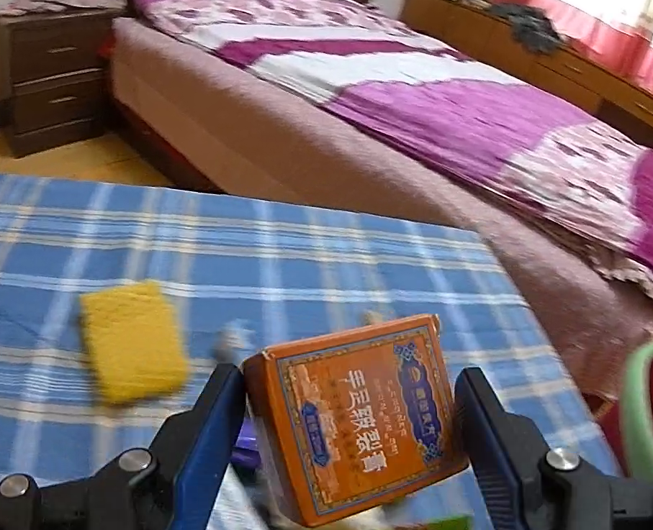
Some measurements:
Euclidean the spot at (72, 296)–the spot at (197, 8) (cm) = 152
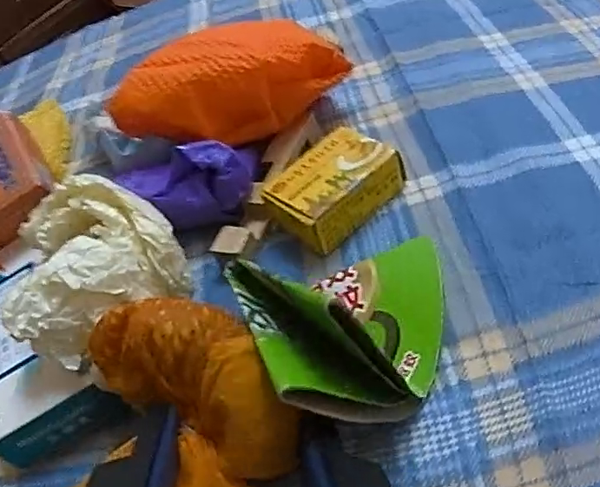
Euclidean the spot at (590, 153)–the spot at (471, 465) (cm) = 12
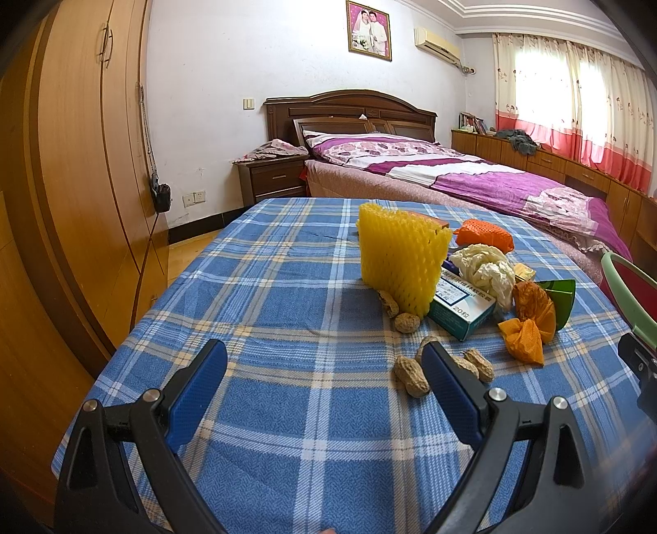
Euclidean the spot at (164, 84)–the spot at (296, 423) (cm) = 211
